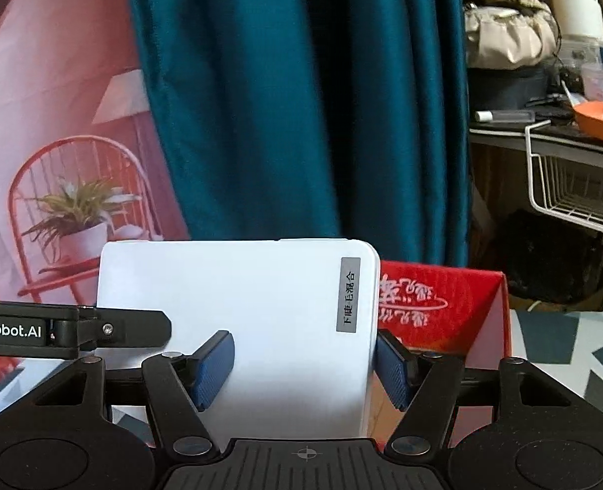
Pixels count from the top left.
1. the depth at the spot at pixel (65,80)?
Seen from the camera, the spot at pixel (65,80) lies at a depth of 29.1 inches.
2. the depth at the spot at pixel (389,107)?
Seen from the camera, the spot at pixel (389,107) lies at a depth of 16.7 inches.
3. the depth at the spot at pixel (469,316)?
Seen from the camera, the spot at pixel (469,316) lies at a depth of 14.8 inches.
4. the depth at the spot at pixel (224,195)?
Seen from the camera, the spot at pixel (224,195) lies at a depth of 21.8 inches.
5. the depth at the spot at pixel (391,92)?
Seen from the camera, the spot at pixel (391,92) lies at a depth of 16.3 inches.
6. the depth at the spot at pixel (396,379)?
Seen from the camera, the spot at pixel (396,379) lies at a depth of 4.1 inches.
